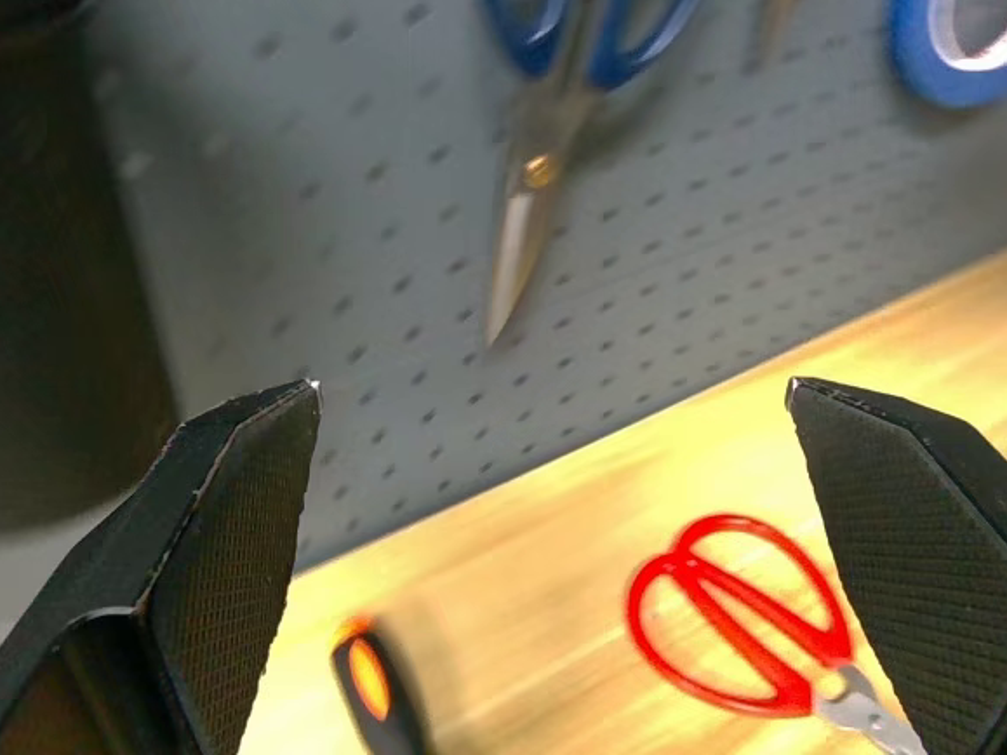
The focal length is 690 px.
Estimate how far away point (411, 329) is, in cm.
29.4
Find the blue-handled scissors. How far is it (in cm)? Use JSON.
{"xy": [533, 159], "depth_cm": 25.5}
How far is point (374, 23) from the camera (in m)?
0.215
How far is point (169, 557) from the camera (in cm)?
6.1
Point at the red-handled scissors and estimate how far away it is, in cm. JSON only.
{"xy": [698, 590], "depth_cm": 29.7}
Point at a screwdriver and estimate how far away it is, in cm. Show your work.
Pixel: (381, 707)
Opposite edges: (348, 705), (400, 681)
Span in the image = sqrt((400 - 348)^2 + (705 - 681)^2) = 57 px
Real span: about 2.2 cm
Depth = focal length * real span / span in the image = 690 * 2.2 / 57 = 26.6 cm
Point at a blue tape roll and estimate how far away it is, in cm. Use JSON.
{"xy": [950, 77], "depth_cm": 32.6}
